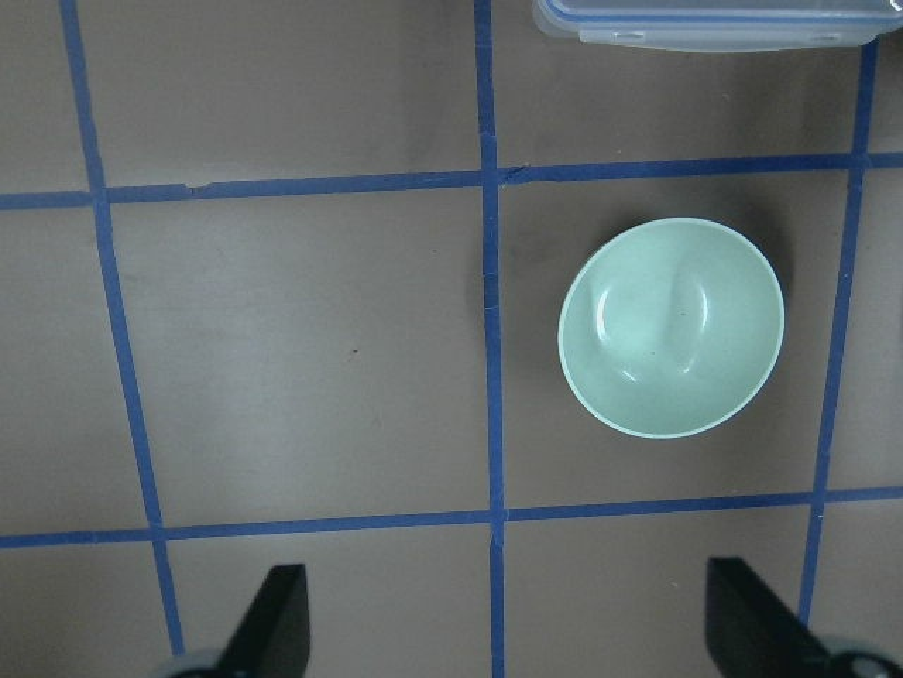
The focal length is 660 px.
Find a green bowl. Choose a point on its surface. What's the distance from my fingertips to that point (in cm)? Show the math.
Where the fingertips would meet: pixel (502, 575), depth ≈ 16.0 cm
Green bowl: pixel (669, 325), depth ≈ 43.9 cm
Forward = object depth - fingertip depth = 43.9 - 16.0 = 27.9 cm
Right of the fingertips ≈ 13.2 cm
Down from the fingertips ≈ -6.7 cm
Total distance = √(forward² + right² + down²) = √(27.9² + 13.2² + (-6.7)²) = 31.6 cm
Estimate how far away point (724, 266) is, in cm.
40.5
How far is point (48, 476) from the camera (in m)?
0.457
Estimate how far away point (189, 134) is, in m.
0.401
